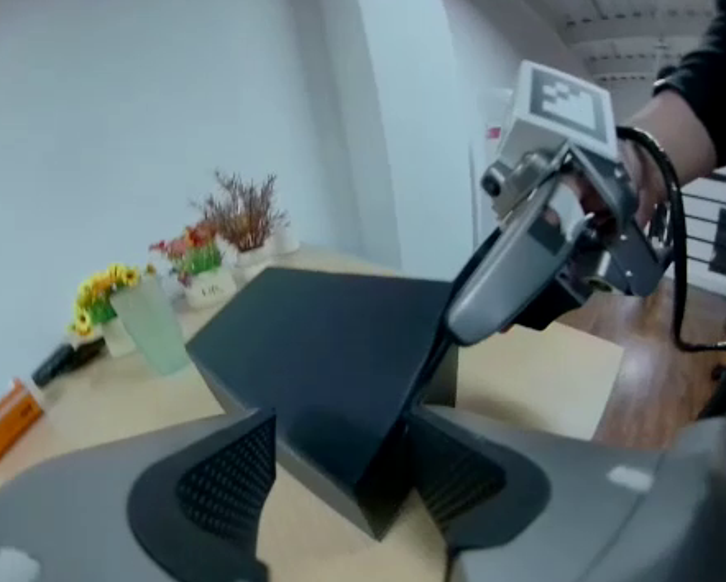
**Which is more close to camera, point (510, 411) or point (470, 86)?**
point (510, 411)

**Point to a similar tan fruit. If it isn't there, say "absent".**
absent

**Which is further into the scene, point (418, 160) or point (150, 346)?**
point (418, 160)

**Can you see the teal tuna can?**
no

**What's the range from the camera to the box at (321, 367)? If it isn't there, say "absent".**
about 128 mm

